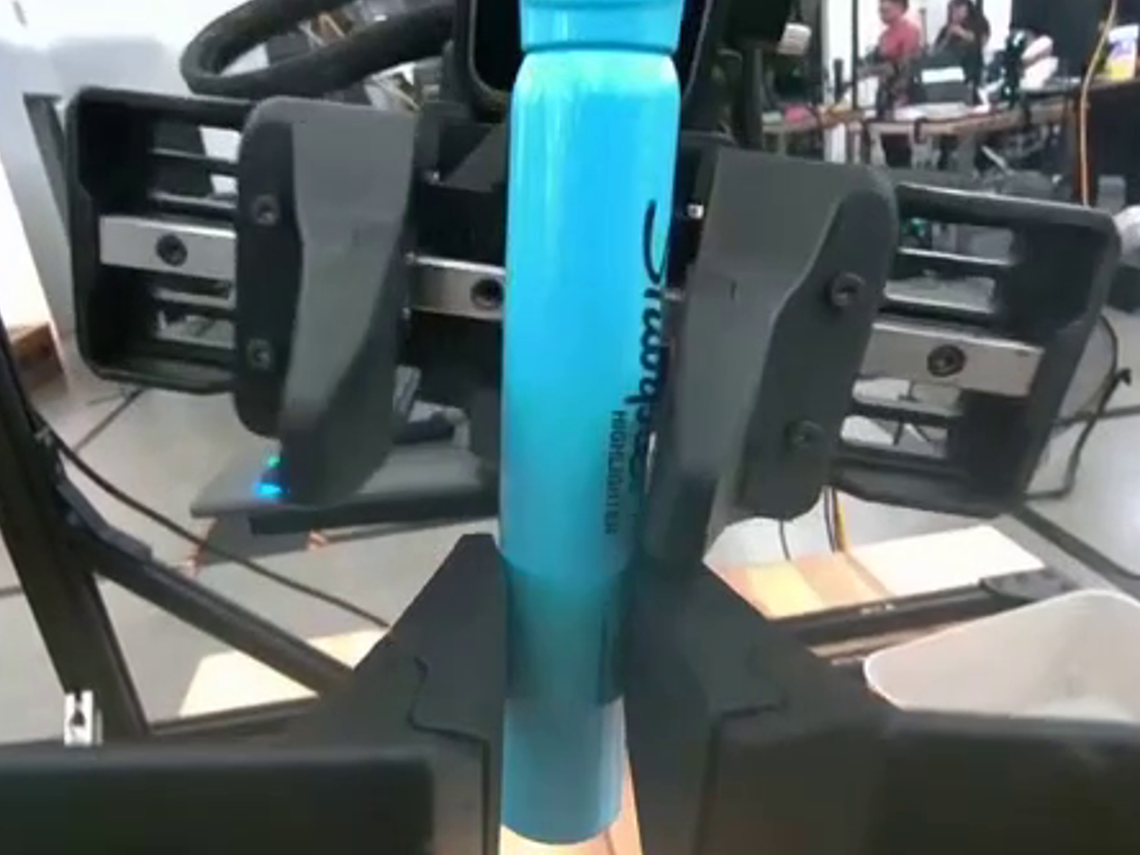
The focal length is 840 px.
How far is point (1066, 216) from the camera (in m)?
0.139
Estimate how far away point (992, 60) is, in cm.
419.7
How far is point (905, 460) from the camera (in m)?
0.162
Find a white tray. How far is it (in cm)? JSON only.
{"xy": [1077, 656], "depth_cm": 55.2}
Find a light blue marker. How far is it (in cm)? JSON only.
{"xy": [596, 88], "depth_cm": 7.7}
